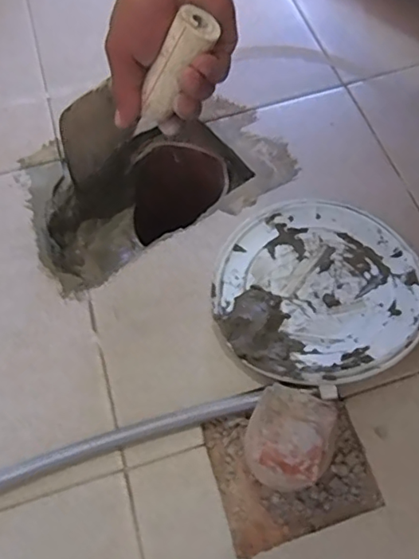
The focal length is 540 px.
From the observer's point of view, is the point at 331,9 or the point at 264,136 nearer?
the point at 264,136

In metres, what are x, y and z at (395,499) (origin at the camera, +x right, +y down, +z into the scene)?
(0.127, 0.149, 0.369)

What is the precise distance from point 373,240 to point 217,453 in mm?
218

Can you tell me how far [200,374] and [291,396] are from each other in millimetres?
96

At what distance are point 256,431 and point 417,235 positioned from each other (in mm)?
240

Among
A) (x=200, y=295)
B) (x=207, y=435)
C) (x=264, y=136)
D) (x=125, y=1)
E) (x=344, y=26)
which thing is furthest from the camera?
(x=344, y=26)

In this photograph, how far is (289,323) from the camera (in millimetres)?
425

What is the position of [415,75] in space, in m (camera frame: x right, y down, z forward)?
(0.218, -0.216, 0.552)

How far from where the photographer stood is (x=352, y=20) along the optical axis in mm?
600

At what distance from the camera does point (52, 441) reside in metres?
0.400

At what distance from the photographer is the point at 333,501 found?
37.7 centimetres

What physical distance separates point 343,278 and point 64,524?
0.278 m

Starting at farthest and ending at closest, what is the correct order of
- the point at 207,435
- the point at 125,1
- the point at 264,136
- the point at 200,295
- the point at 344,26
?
1. the point at 344,26
2. the point at 264,136
3. the point at 200,295
4. the point at 207,435
5. the point at 125,1

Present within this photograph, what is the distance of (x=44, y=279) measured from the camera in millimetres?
462

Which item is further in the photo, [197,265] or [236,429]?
[197,265]

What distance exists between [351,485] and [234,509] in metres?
0.083

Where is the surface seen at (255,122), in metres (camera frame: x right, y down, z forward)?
(0.046, -0.158, 0.530)

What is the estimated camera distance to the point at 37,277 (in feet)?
1.518

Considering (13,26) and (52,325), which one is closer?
(52,325)

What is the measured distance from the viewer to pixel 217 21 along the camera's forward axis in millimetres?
367

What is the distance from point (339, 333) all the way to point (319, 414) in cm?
9.1

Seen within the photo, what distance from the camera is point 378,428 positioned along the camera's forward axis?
392 millimetres

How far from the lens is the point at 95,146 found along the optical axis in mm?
493
